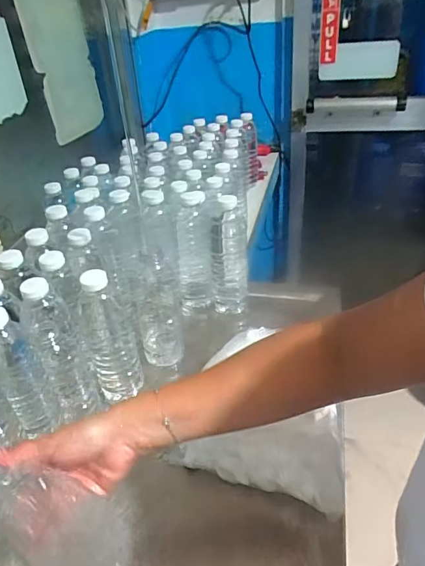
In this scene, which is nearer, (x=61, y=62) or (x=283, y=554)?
(x=283, y=554)

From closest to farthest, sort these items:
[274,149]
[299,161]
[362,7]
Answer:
[274,149] → [299,161] → [362,7]

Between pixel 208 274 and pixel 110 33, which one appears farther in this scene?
pixel 110 33

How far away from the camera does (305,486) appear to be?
464mm

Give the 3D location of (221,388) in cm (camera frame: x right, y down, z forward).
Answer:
(0.9, 10.1, 41.2)

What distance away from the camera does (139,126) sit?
1.38 m

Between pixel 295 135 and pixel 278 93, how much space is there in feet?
0.57

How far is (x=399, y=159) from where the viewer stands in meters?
2.22

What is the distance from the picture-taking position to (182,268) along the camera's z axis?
760 mm

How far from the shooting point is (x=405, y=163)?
222.9 centimetres

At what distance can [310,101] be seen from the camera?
1.37m

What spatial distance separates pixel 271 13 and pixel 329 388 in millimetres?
1260

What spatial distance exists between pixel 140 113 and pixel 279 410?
1.19 m

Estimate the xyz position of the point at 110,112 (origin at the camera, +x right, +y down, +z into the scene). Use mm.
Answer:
(-293, -489, 1233)

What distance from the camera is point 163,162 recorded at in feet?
3.15

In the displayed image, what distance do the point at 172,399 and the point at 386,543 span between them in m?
1.13

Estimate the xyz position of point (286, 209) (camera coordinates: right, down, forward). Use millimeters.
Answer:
(300, -299, 1756)

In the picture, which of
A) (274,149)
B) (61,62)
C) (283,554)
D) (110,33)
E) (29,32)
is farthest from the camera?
(274,149)

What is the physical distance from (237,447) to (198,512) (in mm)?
167

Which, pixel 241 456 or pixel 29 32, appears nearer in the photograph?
pixel 241 456

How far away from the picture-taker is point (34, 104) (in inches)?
36.99

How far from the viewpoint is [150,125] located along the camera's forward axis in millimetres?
1405

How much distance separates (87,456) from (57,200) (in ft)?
1.98
